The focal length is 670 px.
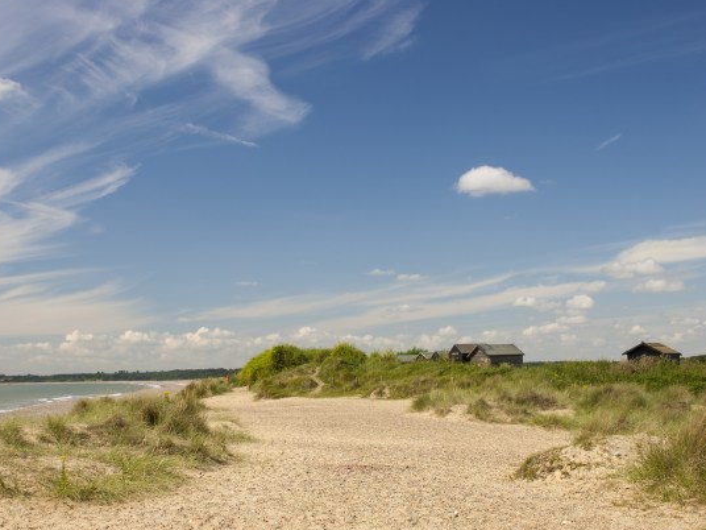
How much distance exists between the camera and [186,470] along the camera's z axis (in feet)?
34.1

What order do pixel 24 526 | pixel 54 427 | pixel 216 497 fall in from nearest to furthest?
1. pixel 24 526
2. pixel 216 497
3. pixel 54 427

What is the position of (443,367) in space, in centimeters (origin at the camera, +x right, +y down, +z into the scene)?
(491, 560, 3694)

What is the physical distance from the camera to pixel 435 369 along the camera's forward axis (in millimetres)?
35981

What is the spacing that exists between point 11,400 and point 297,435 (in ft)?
136

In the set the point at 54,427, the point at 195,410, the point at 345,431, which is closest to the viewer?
the point at 54,427

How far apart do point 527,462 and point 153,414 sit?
23.8 ft

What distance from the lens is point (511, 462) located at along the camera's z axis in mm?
12608

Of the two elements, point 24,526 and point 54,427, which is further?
point 54,427

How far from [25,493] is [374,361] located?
38199 millimetres

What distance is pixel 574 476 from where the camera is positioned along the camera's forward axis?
10.0m

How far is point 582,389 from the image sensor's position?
24440mm

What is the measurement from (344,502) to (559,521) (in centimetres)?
260

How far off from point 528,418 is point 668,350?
23.0m

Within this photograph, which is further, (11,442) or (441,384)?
(441,384)

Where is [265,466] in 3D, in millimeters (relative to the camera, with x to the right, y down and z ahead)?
(-1477, 3390, 11265)

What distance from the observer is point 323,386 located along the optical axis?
37246mm

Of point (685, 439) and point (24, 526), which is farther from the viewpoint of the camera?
point (685, 439)

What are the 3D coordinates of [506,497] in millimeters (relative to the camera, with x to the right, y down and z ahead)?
(2073, 3153, 9172)

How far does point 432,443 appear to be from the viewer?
15118 millimetres

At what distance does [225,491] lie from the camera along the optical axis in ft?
30.3

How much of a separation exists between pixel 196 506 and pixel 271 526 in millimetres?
1332

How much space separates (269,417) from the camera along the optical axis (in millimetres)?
21774
